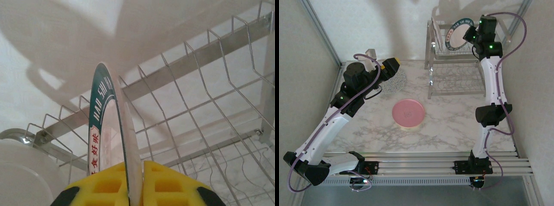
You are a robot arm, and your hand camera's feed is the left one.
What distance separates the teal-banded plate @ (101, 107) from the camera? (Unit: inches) Roughly 6.4 inches
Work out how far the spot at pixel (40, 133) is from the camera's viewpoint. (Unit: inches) Roughly 10.3 inches
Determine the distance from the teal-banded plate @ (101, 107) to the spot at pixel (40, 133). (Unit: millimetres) Roughly 158 millimetres
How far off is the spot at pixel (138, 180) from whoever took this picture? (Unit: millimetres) Roughly 63 millimetres
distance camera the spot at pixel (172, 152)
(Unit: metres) Roughly 0.494 metres
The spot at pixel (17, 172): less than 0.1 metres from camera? Nope
